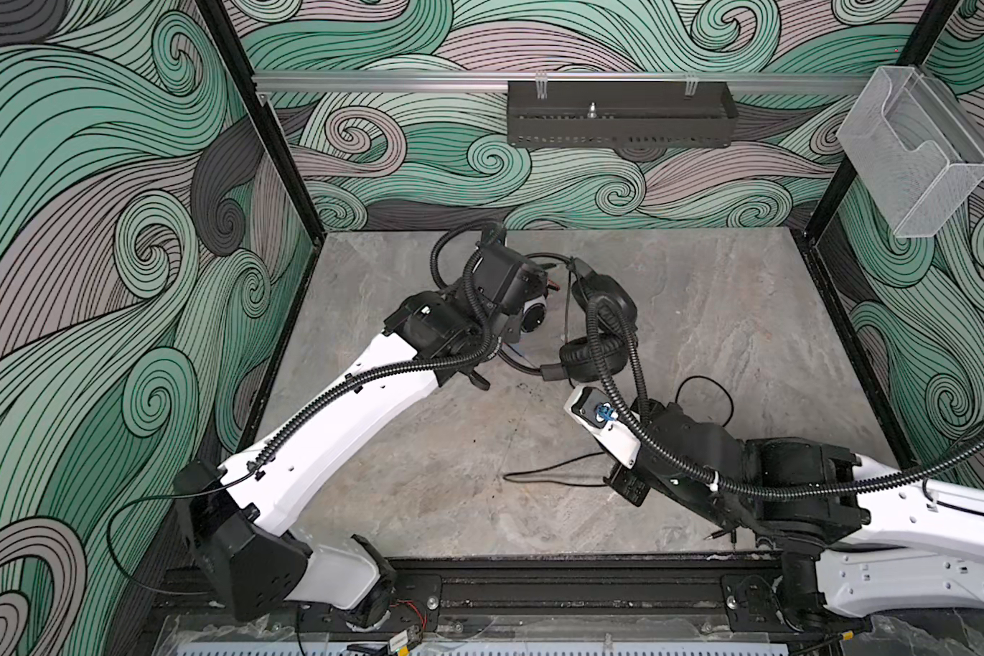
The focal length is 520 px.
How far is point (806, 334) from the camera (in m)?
1.069
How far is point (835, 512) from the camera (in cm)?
41.7
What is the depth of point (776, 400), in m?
0.962
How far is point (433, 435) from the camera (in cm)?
92.0
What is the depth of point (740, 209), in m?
1.261
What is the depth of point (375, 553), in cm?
66.4
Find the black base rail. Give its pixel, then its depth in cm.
(583, 586), 76.9 cm
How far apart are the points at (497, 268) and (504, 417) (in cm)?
48.6
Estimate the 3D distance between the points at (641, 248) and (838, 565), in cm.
73.6
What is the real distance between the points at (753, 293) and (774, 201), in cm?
25.3
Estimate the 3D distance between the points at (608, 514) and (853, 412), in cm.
49.9
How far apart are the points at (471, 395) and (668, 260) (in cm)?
54.7
